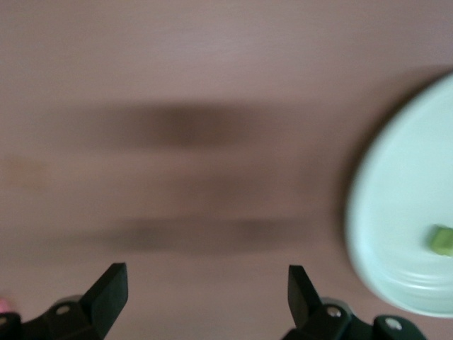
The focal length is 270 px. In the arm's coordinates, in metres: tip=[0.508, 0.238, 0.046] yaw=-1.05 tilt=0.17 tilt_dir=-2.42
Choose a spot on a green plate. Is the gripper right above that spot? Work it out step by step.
Green plate: at (396, 234)
Going straight down, the gripper lands at: (211, 229)
Gap right in the image ≈ 0.147 m
Gap up in the image ≈ -0.007 m
Image right, in the arm's axes = (cos(yaw), sin(yaw)) = (cos(-1.05), sin(-1.05)) = (0.498, -0.867)
Image up, in the arm's axes = (-sin(yaw), cos(yaw)) = (0.867, 0.498)
Move = gap right × image right + gap up × image up = 0.147 × (0.498, -0.867) + (-0.007) × (0.867, 0.498) = (0.067, -0.131) m
New position = tip + move = (0.508, 0.238) + (0.067, -0.131) = (0.575, 0.107) m
Length of the move = √(0.067² + (-0.131)²) = 0.147 m
Lined up (within 0.02 m)? 0.147 ≥ 0.02, so no
